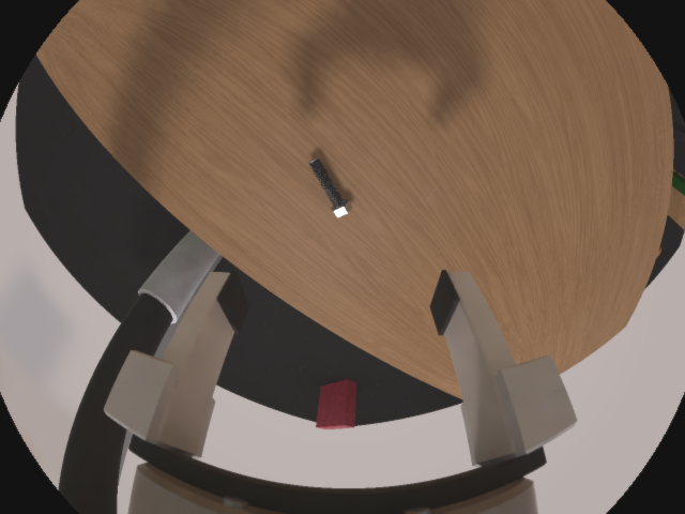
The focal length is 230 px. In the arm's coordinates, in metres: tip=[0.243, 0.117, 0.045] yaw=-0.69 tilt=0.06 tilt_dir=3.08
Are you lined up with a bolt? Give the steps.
Bolt: pixel (330, 189)
Going straight down, the gripper lands at: (349, 186)
Offset right in the image ≈ -0.015 m
Offset up in the image ≈ 0.002 m
Image right, in the arm's axes = (cos(yaw), sin(yaw)) = (cos(-0.69), sin(-0.69)) = (0.771, -0.637)
Image up, in the arm's axes = (-sin(yaw), cos(yaw)) = (0.637, 0.771)
Move = offset right × image right + offset up × image up = -0.015 × (0.771, -0.637) + 0.002 × (0.637, 0.771) = (-0.010, 0.011) m
Target = tip + move = (0.243, 0.117) + (-0.010, 0.011) = (0.233, 0.128) m
Distance to move = √((-0.010)² + 0.011²) = 0.015 m
Lined up (within 0.02 m)? 0.015 < 0.02, so yes
